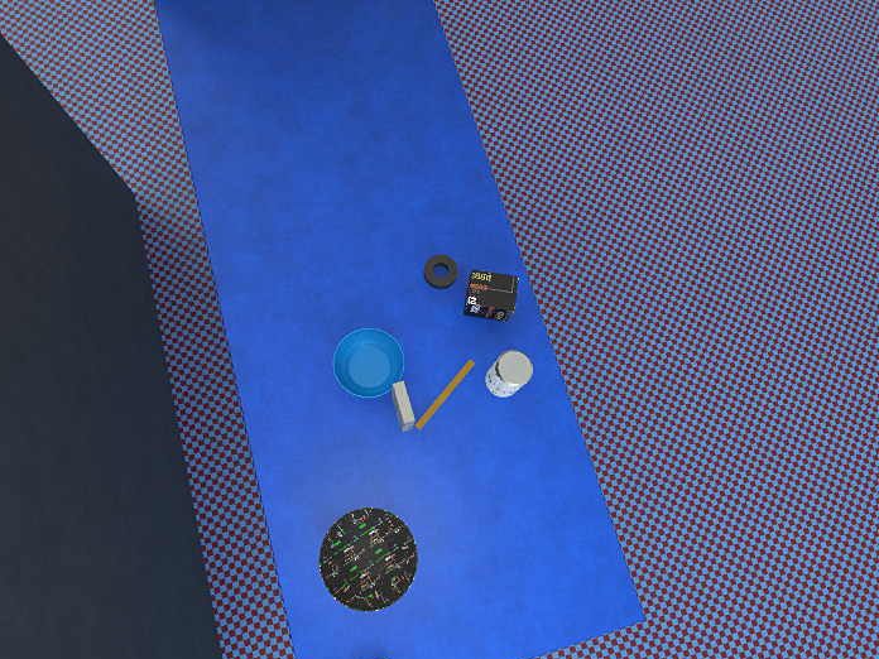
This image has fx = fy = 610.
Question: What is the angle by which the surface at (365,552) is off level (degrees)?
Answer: 0

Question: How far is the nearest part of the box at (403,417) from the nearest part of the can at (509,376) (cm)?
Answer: 16.0

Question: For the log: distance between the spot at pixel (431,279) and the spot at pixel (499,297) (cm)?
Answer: 14.5

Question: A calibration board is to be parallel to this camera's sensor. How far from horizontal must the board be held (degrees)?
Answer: 16

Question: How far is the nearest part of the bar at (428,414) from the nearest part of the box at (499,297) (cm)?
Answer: 8.8

